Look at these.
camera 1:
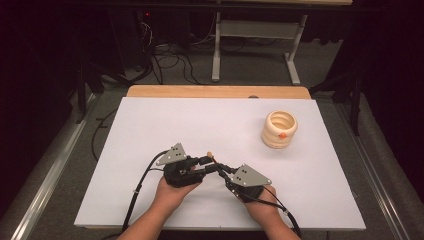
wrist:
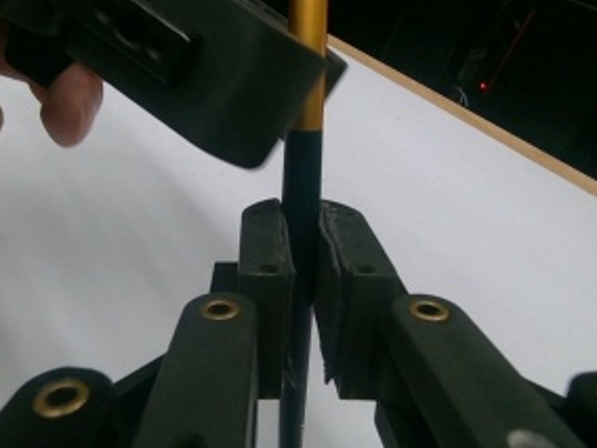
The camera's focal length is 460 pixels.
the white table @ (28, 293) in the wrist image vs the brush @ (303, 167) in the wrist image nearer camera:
brush
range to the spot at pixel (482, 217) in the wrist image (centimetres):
30.5
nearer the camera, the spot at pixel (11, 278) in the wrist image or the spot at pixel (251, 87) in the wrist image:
spot at pixel (251, 87) in the wrist image
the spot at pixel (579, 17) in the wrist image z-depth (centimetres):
98.3
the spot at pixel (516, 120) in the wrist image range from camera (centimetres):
174.6
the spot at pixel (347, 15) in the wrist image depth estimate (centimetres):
141.1
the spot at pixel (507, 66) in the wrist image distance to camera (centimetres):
183.4
